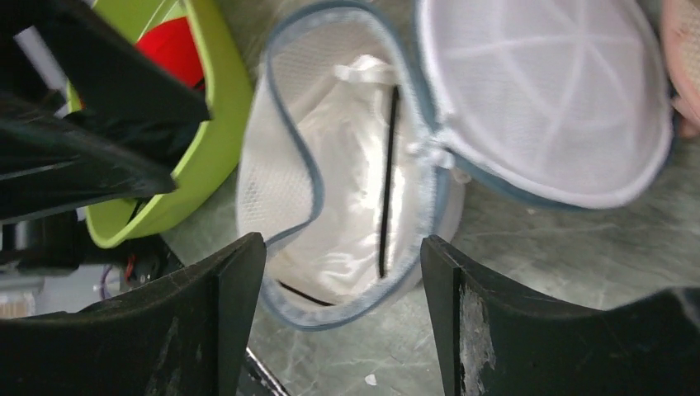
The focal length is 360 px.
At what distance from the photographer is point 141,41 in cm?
44.3

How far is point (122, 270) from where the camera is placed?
0.512m

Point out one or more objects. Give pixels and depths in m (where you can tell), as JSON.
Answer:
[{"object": "red garment", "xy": [177, 49], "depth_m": 0.419}, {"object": "bra", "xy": [347, 190]}]

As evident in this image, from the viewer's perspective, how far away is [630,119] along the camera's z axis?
18.4 cm

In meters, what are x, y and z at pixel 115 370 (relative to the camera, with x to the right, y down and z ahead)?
(-0.039, 0.028, 0.058)

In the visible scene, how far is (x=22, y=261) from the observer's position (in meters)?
0.394

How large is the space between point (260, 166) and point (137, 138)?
0.251 m

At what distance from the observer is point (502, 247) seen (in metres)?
0.246

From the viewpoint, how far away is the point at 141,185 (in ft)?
0.551

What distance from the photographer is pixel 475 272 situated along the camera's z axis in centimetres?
9.7

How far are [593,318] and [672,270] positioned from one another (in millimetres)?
212

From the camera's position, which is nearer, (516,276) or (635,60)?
(635,60)

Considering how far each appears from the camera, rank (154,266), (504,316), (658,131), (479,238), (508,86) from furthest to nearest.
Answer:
(154,266), (479,238), (658,131), (508,86), (504,316)

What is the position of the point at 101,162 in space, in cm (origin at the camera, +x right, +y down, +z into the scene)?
(-11.2, -1.5, 15.6)

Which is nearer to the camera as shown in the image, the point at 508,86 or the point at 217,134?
the point at 508,86

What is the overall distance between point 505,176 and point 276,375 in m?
0.301

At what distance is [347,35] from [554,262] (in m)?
0.190

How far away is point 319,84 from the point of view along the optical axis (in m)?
0.246
